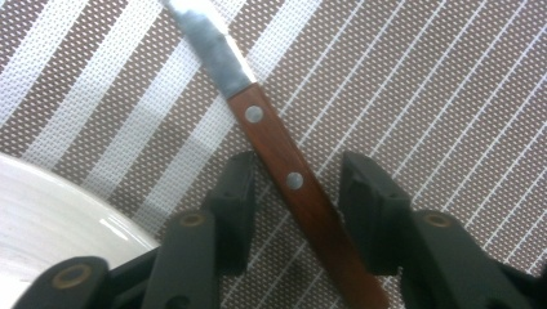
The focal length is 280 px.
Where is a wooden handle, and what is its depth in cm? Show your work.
Position in the image: (306, 198)
Edge pixels: (292, 212), (324, 192)
Size in the image = sqrt((324 - 292)^2 + (212 - 192)^2) = 38 px
Real size: about 1.3 cm
Depth = focal length * real size / size in the image = 280 * 1.3 / 38 = 9.6 cm
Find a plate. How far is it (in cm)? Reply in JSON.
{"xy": [61, 225], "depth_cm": 7.6}
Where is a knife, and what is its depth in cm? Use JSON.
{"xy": [200, 22], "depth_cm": 10.3}
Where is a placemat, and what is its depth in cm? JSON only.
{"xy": [403, 80], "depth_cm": 11.0}
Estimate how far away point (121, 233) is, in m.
0.075
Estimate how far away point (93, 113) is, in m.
0.105
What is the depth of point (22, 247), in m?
0.084
